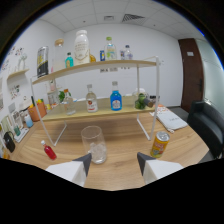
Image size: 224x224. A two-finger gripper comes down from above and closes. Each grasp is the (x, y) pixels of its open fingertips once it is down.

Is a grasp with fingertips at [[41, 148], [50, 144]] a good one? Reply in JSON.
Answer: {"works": true}

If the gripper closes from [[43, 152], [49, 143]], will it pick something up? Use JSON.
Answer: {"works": true}

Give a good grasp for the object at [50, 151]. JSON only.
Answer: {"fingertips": [[43, 150], [50, 145]]}

